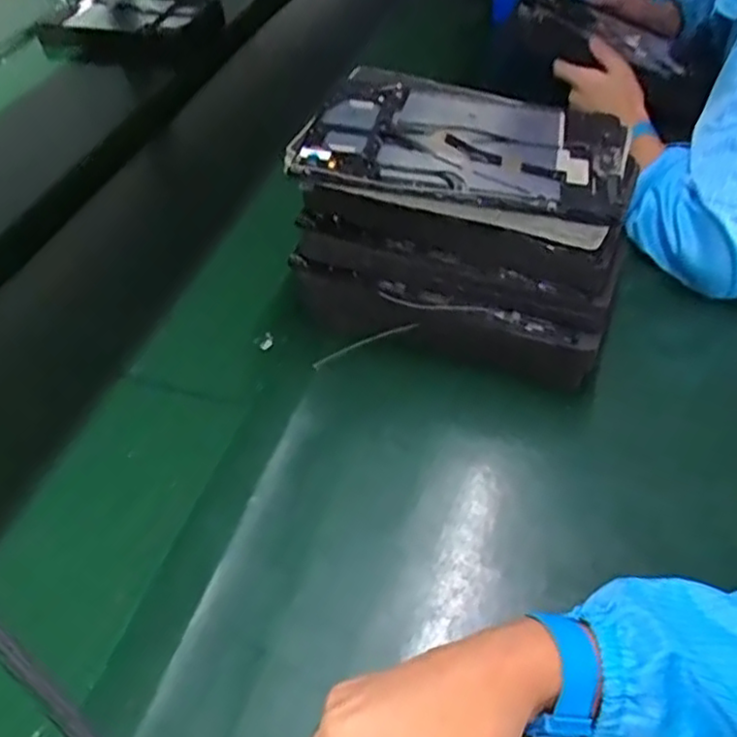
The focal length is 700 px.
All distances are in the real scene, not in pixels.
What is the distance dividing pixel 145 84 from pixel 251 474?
2.586 ft

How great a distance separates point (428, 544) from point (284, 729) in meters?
0.147

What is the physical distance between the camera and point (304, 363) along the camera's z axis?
603 millimetres

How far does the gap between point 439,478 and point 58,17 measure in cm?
91.1

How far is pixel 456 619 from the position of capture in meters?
0.447

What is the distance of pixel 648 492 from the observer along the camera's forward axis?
51.1cm

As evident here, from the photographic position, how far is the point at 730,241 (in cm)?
58.2

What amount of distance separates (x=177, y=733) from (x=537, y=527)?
0.868 feet

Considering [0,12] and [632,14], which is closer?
[632,14]

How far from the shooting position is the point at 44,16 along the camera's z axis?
1.004 metres

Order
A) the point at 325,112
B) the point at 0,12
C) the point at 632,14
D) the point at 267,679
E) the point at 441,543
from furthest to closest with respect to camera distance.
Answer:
the point at 0,12 > the point at 632,14 > the point at 325,112 > the point at 441,543 > the point at 267,679

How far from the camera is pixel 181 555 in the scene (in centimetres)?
49.2

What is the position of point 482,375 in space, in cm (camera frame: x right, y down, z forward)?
(9.2, 0.6, 56.0)

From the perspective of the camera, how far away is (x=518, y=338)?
52.9 centimetres

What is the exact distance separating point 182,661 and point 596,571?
277mm

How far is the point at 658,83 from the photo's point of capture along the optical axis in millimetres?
838

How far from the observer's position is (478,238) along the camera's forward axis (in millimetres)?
514

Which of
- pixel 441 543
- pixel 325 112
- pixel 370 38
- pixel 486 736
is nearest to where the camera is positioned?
pixel 486 736

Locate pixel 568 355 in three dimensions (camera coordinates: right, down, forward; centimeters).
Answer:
(15.0, -1.0, 52.1)

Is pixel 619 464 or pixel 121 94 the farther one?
pixel 121 94

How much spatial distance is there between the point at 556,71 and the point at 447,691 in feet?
2.261

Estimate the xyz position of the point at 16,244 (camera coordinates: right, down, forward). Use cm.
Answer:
(-33.2, -11.7, 65.8)

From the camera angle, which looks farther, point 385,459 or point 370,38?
point 370,38
